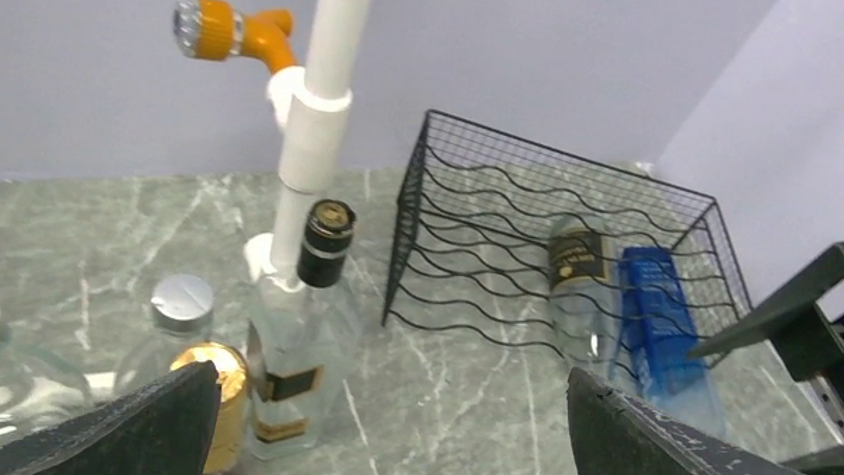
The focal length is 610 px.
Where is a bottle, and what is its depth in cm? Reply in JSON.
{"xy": [304, 325], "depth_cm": 39.9}
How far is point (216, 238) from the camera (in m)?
0.668
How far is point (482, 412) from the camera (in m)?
0.634
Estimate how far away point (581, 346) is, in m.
0.680
